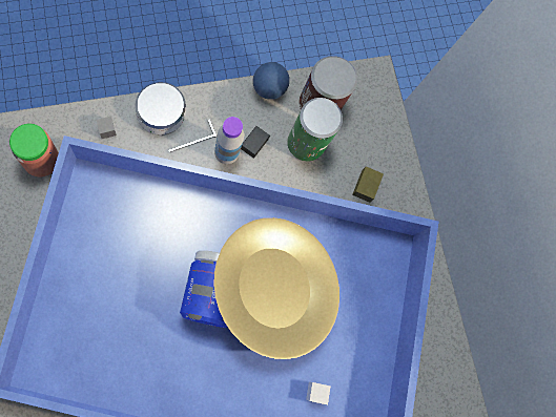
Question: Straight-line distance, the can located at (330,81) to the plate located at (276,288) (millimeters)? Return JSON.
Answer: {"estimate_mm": 335}

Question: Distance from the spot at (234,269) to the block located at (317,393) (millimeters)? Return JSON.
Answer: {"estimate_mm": 226}

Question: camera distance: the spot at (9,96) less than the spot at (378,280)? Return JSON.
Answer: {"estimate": false}

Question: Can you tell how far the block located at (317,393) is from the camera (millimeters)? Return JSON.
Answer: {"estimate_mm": 947}

